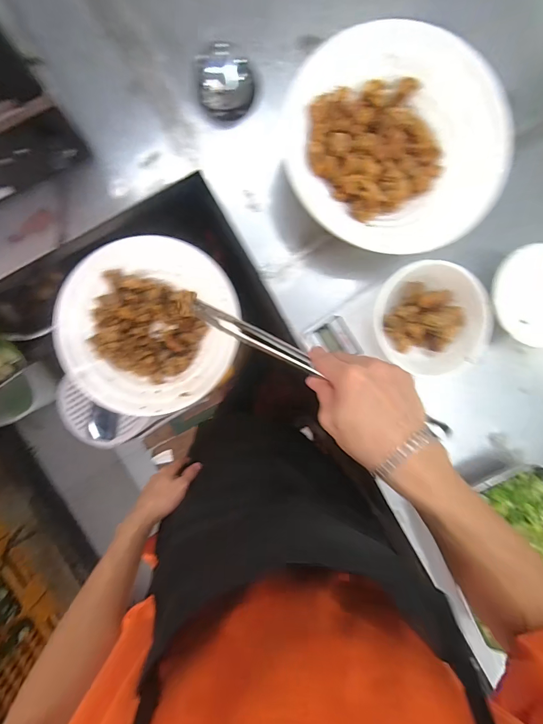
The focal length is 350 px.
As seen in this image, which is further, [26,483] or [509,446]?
[26,483]

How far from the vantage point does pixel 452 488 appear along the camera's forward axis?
288 millimetres

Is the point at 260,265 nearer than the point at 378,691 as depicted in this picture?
No

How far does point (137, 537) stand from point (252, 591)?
251 millimetres

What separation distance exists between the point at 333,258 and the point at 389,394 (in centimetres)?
30.6

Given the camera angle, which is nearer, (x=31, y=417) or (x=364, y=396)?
(x=364, y=396)

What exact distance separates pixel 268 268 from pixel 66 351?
364 mm

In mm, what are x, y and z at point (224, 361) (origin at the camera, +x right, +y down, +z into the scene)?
(-79, -1, 587)

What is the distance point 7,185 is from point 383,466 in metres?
0.60

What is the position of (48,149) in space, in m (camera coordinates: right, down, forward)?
(-0.292, -0.278, 0.454)

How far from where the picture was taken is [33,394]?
120.3 centimetres

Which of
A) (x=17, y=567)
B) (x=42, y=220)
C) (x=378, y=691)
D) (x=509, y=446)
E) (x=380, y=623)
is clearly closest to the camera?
(x=378, y=691)

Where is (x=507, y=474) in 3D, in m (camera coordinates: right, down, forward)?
(0.373, 0.177, 0.548)

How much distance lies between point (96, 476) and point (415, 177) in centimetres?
154.5

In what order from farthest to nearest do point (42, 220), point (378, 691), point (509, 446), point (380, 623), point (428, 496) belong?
point (509, 446) > point (42, 220) > point (428, 496) > point (380, 623) > point (378, 691)

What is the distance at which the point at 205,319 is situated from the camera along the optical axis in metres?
0.42

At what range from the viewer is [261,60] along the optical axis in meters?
0.51

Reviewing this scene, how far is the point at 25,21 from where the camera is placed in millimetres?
479

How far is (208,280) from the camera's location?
1.922 ft

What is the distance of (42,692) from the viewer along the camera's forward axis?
33.4 centimetres

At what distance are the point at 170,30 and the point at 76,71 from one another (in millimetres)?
153

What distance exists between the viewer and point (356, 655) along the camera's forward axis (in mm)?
216

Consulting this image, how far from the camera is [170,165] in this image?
519 millimetres
